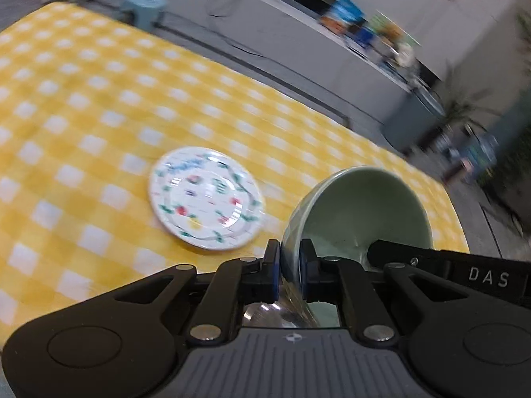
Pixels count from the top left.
<question>Measure the width of the white fruit-painted plate located at (207, 203) from the image.</question>
<answer>roughly 5.9 inches</answer>
<question>The yellow checked tablecloth located at (74, 102) and the white fruit-painted plate located at (207, 203): distance?</question>
<answer>roughly 9.5 inches</answer>
